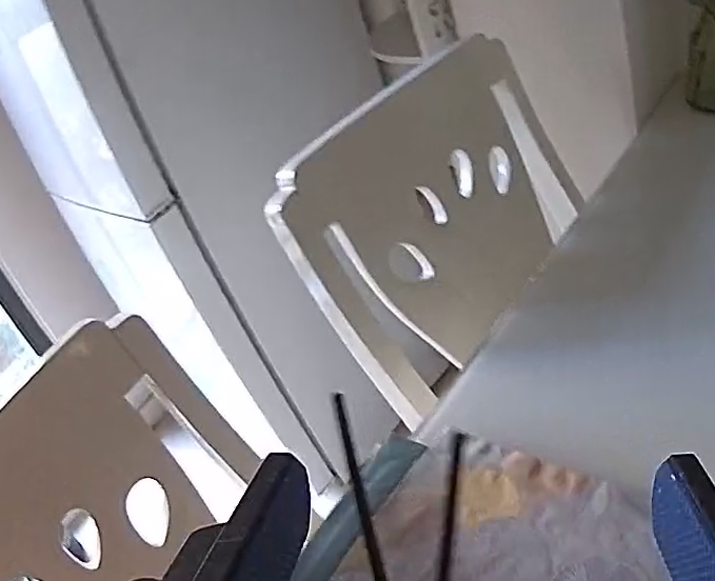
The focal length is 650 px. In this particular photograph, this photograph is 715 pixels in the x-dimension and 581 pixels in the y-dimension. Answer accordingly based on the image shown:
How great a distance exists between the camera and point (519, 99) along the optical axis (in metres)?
0.708

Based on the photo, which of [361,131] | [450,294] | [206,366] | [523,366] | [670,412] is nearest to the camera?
[670,412]

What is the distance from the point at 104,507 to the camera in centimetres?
44.8

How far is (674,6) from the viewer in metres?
0.688

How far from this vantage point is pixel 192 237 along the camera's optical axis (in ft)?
3.194

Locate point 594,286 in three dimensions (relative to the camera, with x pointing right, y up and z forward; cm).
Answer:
(20.4, 0.3, 53.5)

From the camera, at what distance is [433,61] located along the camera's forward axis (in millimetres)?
627

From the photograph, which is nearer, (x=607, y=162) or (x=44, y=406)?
(x=44, y=406)

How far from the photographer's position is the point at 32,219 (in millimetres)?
1317

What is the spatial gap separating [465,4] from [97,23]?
0.493 meters

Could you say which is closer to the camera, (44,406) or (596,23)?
(44,406)

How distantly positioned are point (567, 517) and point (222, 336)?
0.775m

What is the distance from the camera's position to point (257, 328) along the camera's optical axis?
3.597 feet

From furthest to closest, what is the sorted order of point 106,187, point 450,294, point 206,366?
point 206,366 > point 106,187 > point 450,294

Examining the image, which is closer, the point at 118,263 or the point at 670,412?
the point at 670,412

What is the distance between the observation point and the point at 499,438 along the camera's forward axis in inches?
17.55

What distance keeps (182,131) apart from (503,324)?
59.7 centimetres

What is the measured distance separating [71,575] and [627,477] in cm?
40.8

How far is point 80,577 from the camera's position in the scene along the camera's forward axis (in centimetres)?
42.9

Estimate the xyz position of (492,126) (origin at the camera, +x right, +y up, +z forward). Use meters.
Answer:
(0.145, 0.181, 0.688)

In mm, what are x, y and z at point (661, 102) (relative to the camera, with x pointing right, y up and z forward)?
(388, 249, 752)

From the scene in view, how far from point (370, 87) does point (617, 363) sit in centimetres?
81.4

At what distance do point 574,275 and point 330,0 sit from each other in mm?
714
